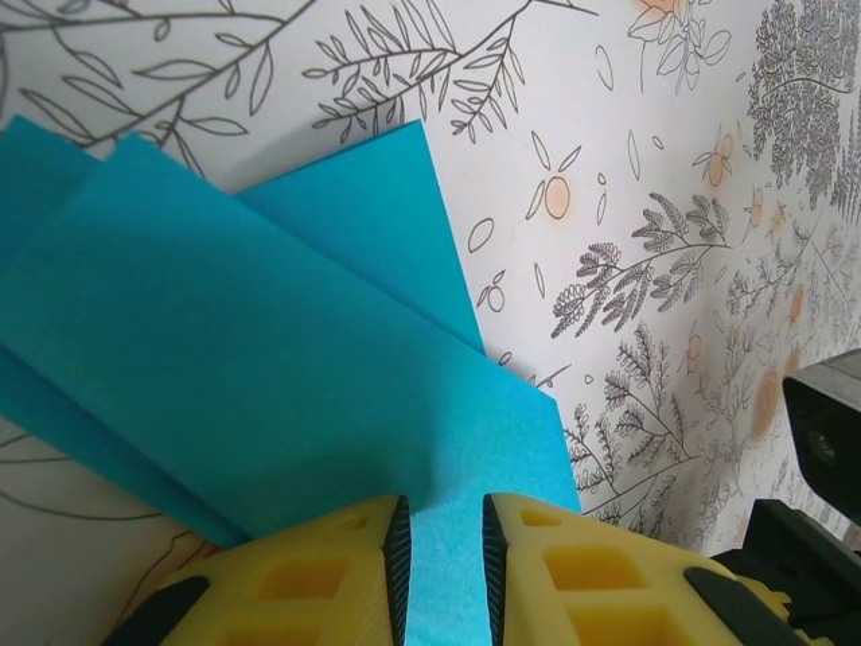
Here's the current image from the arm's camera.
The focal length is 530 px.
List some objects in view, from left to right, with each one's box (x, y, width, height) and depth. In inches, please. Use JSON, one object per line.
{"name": "blue paper sheet", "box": [0, 140, 577, 505], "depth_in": 2.9}
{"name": "blue paper sheet", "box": [0, 117, 480, 429], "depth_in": 3.2}

